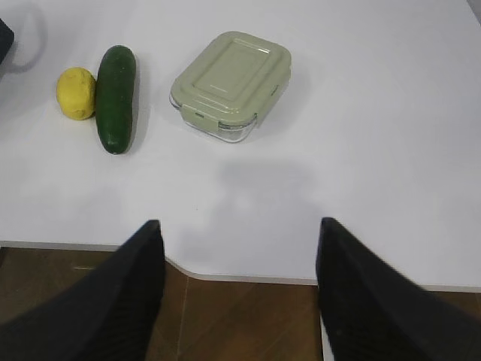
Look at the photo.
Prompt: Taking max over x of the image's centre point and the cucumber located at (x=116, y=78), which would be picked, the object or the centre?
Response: the centre

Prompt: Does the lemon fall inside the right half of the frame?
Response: no

